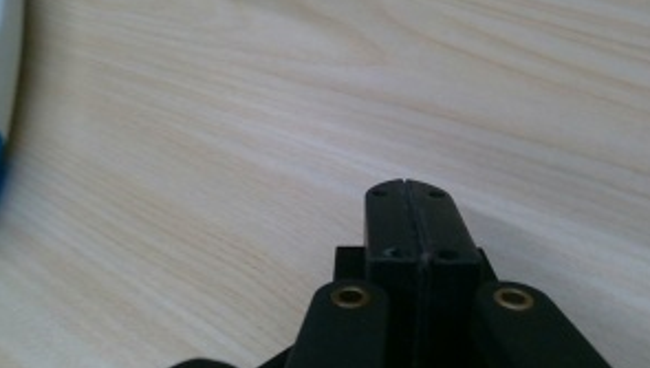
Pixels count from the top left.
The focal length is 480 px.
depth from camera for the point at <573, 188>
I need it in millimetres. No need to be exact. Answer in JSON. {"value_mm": 122}
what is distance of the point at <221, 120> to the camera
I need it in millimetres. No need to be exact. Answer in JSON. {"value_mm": 160}
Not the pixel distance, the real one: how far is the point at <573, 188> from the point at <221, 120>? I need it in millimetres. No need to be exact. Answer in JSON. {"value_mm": 109}
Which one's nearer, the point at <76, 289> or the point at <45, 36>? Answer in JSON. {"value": "point at <76, 289>"}
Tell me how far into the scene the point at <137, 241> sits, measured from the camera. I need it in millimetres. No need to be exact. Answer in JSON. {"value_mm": 145}
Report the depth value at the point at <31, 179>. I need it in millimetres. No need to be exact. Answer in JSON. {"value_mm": 166}
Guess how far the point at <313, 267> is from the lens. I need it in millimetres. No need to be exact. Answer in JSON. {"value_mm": 129}
